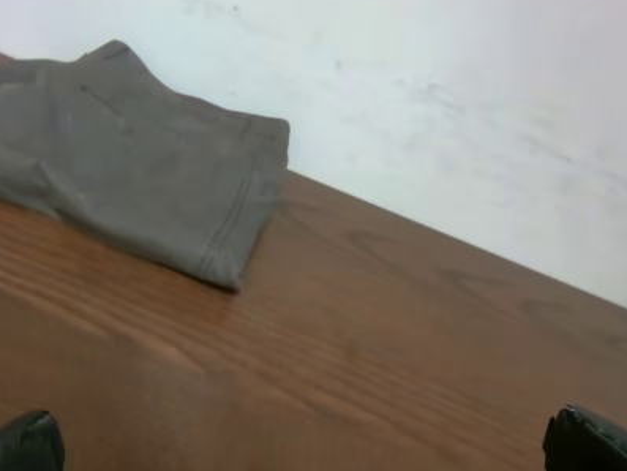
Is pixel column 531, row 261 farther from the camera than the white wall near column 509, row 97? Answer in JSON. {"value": true}
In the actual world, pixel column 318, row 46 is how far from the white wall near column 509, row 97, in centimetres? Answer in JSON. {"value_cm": 20.7}
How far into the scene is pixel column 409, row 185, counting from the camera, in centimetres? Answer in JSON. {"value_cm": 60.1}
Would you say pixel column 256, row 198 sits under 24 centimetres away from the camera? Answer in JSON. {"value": false}
